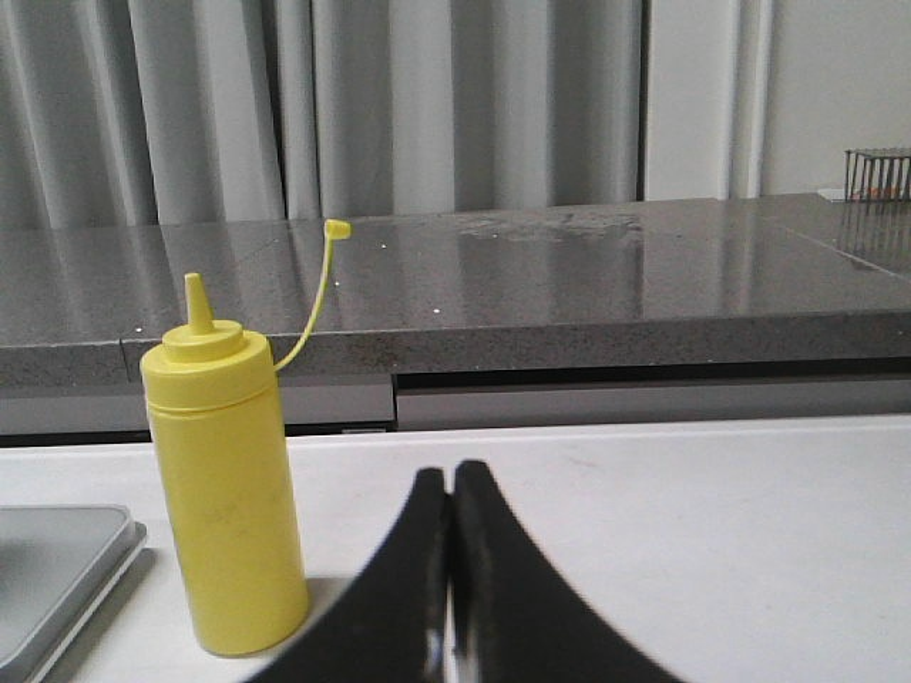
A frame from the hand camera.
Would you say the bottle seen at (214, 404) is left or right of the gripper? Answer: Left.
How far is the bottle beyond where the jaws currently end, along the gripper axis? In centimeters, please. A rough figure will do. Answer: About 20 cm.
